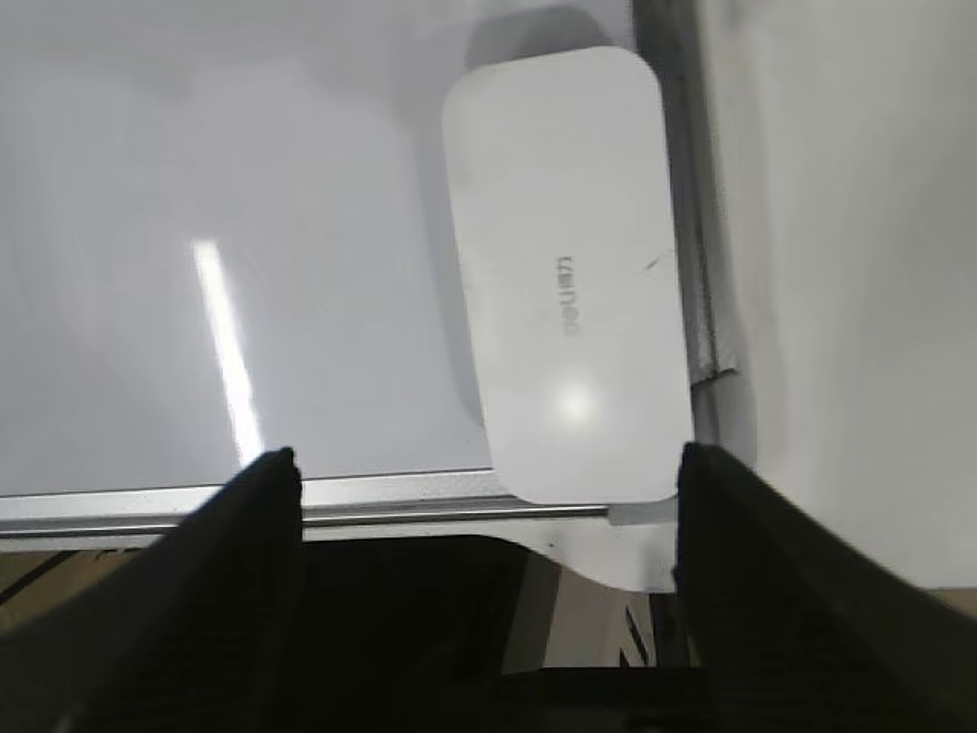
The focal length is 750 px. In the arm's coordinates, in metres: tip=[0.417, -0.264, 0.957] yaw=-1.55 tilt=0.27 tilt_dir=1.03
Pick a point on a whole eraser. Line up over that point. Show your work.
Whole eraser: pixel (565, 275)
Where the gripper would land: (559, 332)
Offset right in the image ≈ 0.000 m
Offset up in the image ≈ 0.016 m
Image right, in the arm's axes = (cos(yaw), sin(yaw)) = (cos(-1.55), sin(-1.55)) = (0.021, -1.000)
Image up, in the arm's axes = (-sin(yaw), cos(yaw)) = (1.000, 0.021)
Move = offset right × image right + offset up × image up = 0.000 × (0.021, -1.000) + 0.016 × (1.000, 0.021) = (0.016, 0.000) m
Target = tip + move = (0.417, -0.264) + (0.016, 0.000) = (0.433, -0.264) m
Length of the move = √(0.016² + 0.000²) = 0.016 m
Lined up to begin with (within 0.02 m)? 0.016 < 0.02, so yes
